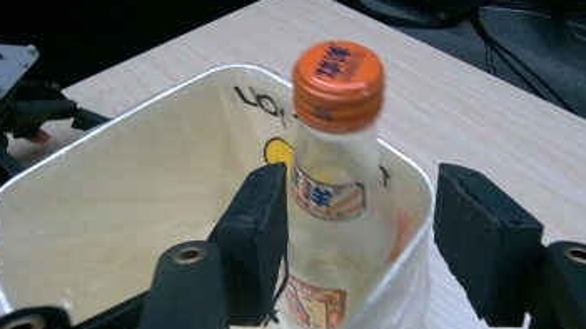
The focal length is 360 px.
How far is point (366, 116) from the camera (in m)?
0.116
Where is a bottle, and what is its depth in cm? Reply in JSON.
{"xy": [341, 216], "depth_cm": 13.9}
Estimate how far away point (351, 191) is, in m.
0.133
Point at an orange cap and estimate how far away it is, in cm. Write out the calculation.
Location: (339, 70)
Edge pixels: (294, 86), (383, 86)
Span in pixels = 383 - 294 = 89 px
Actual span ≈ 2.8 cm
Distance from the camera = focal length × actual span / span in pixels = 360 × 2.8 / 89 = 11.3 cm
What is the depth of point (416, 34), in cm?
159.6
